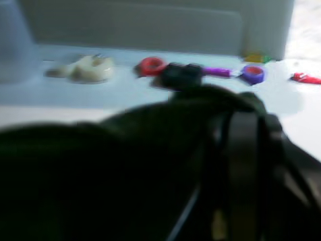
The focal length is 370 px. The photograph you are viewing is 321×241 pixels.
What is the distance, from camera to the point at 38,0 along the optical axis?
2.522 feet

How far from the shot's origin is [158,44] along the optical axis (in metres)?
0.803

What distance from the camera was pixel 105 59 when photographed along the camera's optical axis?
0.685m

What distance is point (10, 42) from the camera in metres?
0.671

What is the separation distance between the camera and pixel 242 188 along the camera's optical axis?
0.299 feet

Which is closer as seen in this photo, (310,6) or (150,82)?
(150,82)

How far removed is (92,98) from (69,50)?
0.196 metres

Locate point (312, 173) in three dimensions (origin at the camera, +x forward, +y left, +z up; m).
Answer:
(0.080, -0.035, -0.012)

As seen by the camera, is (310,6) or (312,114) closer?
(312,114)

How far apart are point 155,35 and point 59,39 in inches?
7.28

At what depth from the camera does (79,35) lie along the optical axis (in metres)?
0.805

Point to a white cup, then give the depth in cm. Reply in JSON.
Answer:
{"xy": [1, 35], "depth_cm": 66.7}

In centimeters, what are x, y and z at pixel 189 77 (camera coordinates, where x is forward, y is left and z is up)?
(66.5, -5.3, 7.5)

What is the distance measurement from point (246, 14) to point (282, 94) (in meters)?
0.196

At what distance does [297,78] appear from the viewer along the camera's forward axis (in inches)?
27.31

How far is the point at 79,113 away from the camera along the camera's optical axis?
59.7cm

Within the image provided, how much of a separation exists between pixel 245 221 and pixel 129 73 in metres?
0.610
